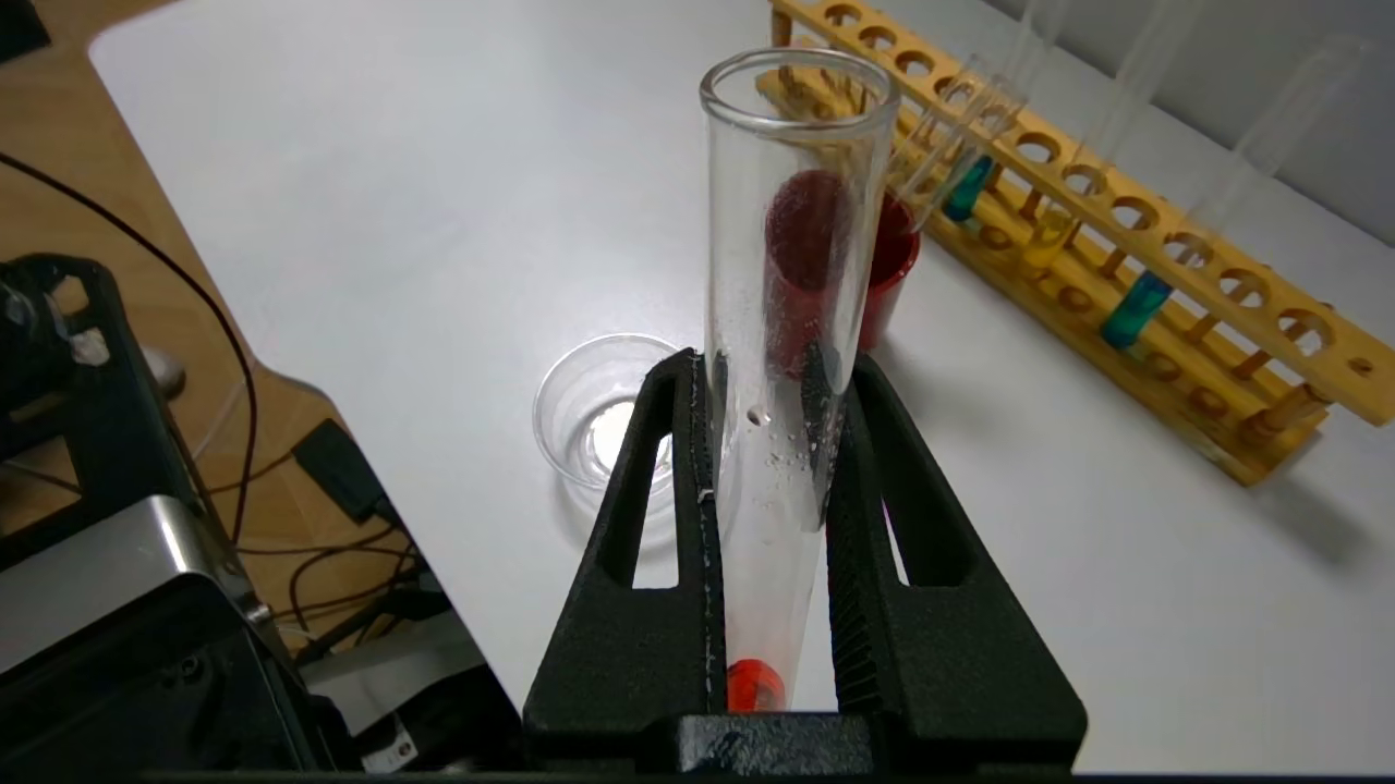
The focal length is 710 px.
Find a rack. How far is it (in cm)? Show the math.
Location: (1199, 371)
Endpoints: (1114, 380), (1220, 239)
Apparent size = sqrt((1220 - 1114)^2 + (380 - 239)^2) = 176 px
Physical size ≈ 9.0 cm
Distance = focal length * physical size / apparent size = 710 * 9.0 / 176 = 36.3 cm
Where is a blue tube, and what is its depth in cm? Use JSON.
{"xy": [1150, 292], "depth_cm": 36.1}
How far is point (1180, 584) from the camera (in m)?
0.346
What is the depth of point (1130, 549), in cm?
35.5
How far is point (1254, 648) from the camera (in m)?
0.332
